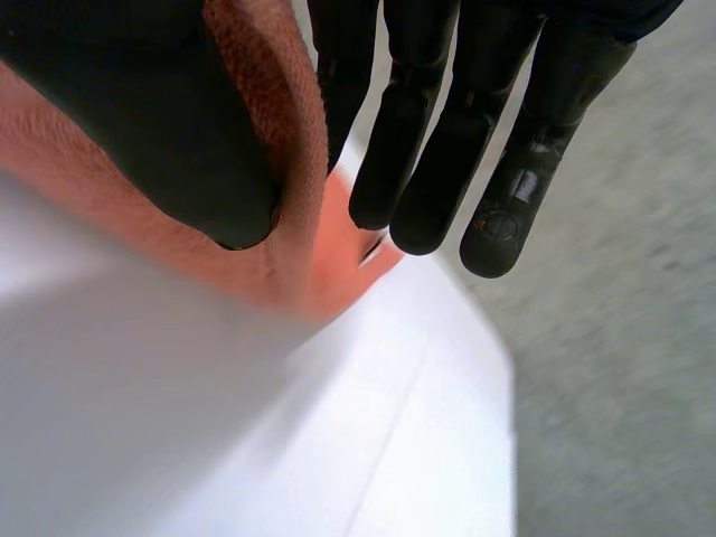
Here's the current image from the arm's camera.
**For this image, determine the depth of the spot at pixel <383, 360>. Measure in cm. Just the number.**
29.5

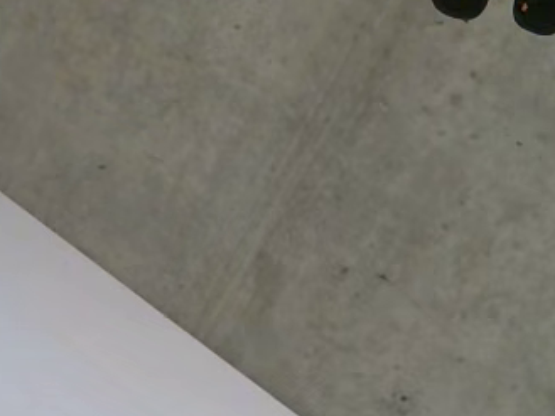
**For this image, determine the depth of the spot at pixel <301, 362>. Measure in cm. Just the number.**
68.8

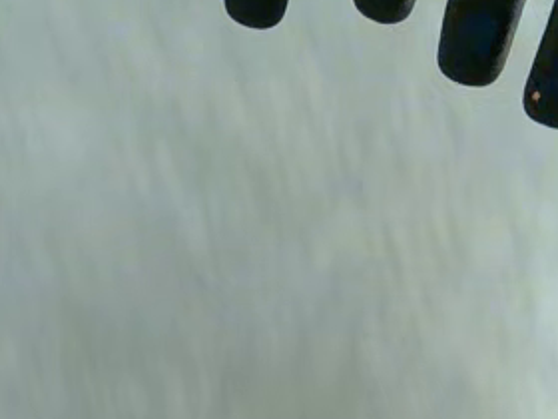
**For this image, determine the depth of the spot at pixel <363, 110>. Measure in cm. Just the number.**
80.0

